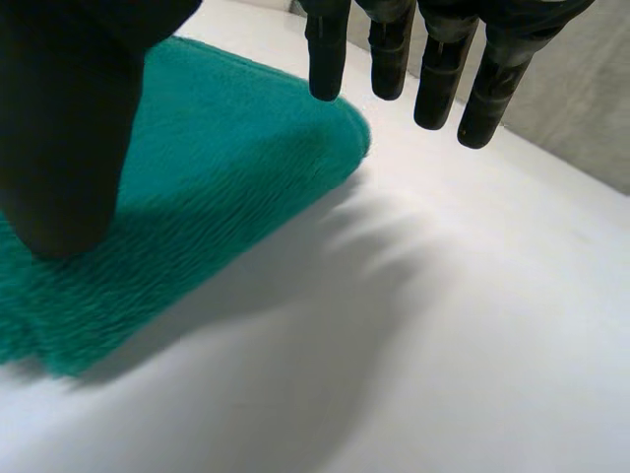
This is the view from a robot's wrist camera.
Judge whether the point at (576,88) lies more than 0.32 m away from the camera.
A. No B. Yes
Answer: B. Yes
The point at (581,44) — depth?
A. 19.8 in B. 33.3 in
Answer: A. 19.8 in
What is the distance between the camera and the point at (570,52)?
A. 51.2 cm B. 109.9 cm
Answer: A. 51.2 cm
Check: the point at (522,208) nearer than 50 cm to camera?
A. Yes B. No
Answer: A. Yes
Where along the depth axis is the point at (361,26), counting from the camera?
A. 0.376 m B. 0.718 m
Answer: B. 0.718 m
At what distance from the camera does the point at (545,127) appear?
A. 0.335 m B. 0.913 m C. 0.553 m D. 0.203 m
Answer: C. 0.553 m
